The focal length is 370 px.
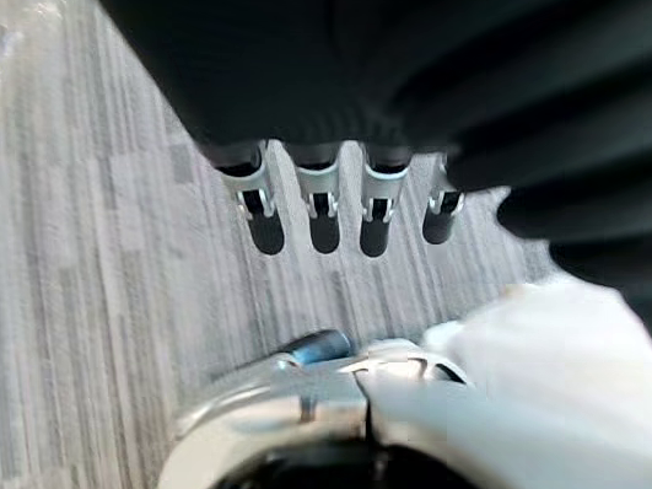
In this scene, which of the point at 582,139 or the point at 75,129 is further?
the point at 75,129

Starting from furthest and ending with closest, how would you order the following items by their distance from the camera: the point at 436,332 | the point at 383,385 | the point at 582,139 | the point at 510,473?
1. the point at 436,332
2. the point at 383,385
3. the point at 510,473
4. the point at 582,139

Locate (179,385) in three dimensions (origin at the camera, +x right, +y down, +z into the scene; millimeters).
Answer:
(-232, 224, 583)

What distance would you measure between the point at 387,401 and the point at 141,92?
2.444ft

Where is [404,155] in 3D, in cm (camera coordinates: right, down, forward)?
(2.8, -3.1, 13.3)

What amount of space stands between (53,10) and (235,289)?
2.155ft

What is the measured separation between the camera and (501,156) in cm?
6.7

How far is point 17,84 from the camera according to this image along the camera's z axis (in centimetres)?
72.1

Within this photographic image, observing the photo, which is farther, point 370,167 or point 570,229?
point 370,167

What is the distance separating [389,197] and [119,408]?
60.9cm

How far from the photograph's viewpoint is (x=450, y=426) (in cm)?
15.8

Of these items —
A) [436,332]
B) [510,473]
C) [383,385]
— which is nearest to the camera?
[510,473]

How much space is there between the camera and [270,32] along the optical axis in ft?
0.22

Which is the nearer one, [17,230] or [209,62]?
[209,62]

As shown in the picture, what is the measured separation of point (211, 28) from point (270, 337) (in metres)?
0.57

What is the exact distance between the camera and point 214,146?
108 millimetres

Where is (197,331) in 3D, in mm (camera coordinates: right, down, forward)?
(-210, 142, 606)

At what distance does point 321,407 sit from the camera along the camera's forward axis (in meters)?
0.18

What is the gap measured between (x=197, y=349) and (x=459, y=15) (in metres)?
0.62

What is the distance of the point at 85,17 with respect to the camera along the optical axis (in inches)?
30.16

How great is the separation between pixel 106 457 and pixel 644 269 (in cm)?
70.5

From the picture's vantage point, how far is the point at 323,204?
0.538 feet

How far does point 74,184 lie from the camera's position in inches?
26.29
